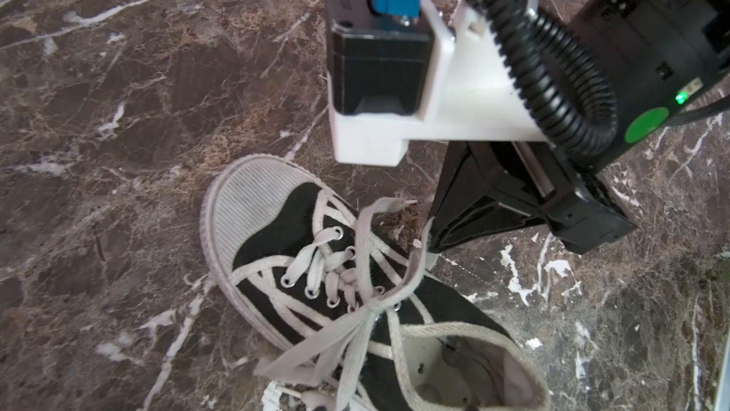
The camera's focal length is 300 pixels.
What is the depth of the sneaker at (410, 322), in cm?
16.8
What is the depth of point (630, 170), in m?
0.325
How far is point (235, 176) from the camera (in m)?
0.187
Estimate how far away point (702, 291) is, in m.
0.304
